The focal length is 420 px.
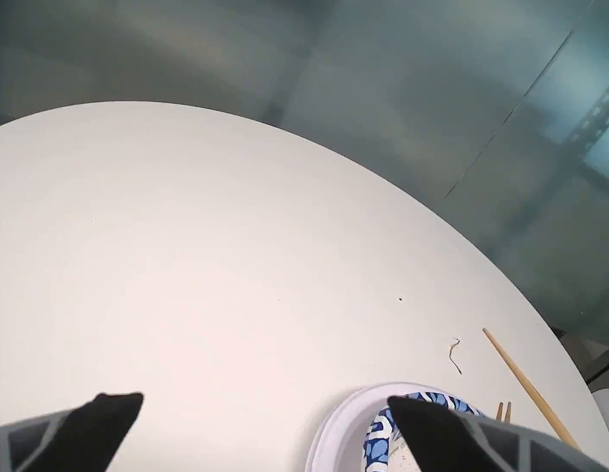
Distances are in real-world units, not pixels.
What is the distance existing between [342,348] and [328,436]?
127 millimetres

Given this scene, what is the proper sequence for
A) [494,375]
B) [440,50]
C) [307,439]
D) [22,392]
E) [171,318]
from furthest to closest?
1. [440,50]
2. [494,375]
3. [171,318]
4. [307,439]
5. [22,392]

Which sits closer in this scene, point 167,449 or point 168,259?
point 167,449

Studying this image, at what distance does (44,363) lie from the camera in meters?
0.261

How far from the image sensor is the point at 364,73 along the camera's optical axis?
872 mm

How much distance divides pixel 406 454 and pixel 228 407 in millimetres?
154

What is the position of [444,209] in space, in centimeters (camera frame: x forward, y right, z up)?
(109.8, 36.0, 7.0)

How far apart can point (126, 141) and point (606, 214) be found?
1252mm

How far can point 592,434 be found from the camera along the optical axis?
522mm

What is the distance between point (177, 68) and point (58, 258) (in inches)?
23.25

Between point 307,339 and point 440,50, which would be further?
point 440,50

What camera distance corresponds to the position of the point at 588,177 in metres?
1.068

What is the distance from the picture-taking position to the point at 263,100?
2.899 feet

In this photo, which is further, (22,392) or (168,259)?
(168,259)

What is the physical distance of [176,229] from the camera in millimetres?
441

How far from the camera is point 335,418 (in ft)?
1.037

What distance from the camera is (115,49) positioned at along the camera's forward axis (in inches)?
30.35

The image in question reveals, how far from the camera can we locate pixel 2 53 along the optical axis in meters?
0.726

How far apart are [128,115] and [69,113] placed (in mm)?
86

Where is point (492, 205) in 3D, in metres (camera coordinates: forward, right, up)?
(1.101, 0.487, 0.084)

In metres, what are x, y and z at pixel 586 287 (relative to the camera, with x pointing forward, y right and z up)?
(1.361, 0.949, -0.156)

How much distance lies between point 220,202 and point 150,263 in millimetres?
159

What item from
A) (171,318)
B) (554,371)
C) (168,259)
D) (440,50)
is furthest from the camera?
(440,50)
